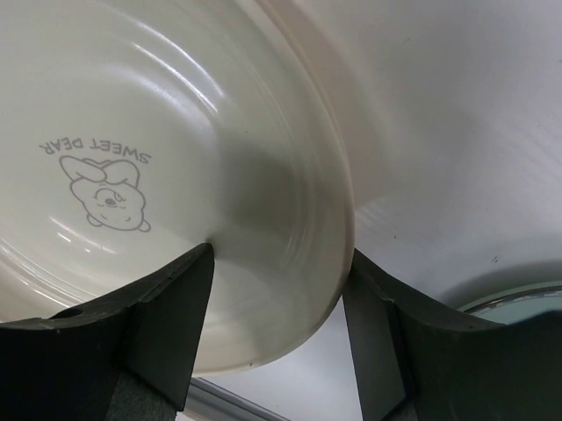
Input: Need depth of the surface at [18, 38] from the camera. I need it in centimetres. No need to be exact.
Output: 11 cm.
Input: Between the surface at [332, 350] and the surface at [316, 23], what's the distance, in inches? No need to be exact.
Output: 7 in.
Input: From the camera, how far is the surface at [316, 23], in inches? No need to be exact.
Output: 5 in.
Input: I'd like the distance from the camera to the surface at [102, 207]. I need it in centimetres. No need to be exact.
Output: 14 cm.
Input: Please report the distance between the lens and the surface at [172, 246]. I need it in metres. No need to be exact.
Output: 0.15 m.
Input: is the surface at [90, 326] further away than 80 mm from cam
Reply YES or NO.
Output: NO.
